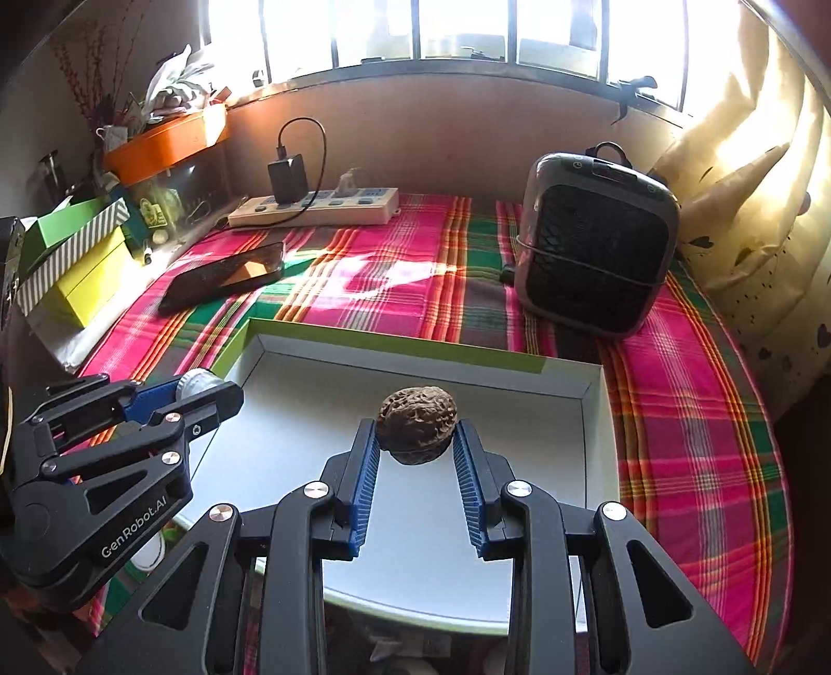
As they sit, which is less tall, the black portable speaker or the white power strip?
the white power strip
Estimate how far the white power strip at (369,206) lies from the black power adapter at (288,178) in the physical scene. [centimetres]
12.7 centimeters
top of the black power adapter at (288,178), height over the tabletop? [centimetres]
9.0 centimeters
